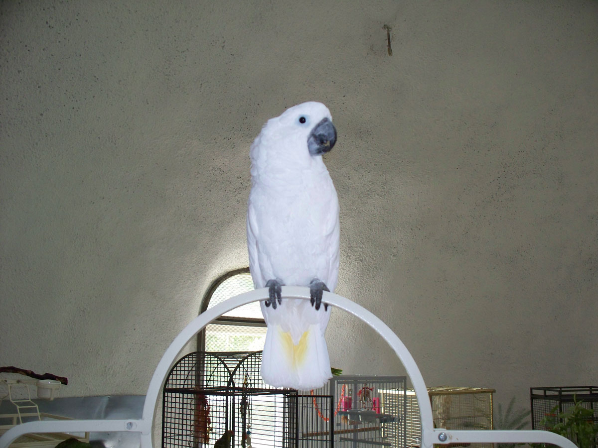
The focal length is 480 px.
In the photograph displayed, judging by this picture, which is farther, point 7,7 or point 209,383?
point 209,383

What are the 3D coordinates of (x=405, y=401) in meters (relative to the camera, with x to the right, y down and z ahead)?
(0.58, 0.98, 2.61)

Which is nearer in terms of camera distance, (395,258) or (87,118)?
(87,118)

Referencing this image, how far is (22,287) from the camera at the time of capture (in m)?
3.45

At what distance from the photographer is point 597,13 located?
4.62 m

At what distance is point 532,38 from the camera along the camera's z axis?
440 centimetres

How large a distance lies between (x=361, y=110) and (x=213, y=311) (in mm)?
3558

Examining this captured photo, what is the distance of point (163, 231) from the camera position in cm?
405

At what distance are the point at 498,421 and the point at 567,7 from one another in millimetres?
3913

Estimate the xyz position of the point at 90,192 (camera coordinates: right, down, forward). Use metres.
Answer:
(-1.63, -0.24, 3.72)

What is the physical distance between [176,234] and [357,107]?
196 centimetres

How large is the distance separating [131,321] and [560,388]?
3.20 meters

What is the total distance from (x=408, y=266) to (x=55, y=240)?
3095 millimetres

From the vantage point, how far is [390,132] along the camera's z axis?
4441mm

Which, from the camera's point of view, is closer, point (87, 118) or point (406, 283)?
point (87, 118)

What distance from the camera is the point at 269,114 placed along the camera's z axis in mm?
4160

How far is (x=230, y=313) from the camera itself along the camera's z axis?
4.42 meters

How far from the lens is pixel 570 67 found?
453 centimetres

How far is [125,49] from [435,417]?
3.45 meters

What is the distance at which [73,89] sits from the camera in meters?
3.59

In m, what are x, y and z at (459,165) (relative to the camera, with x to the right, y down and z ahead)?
(1.53, -0.56, 4.55)
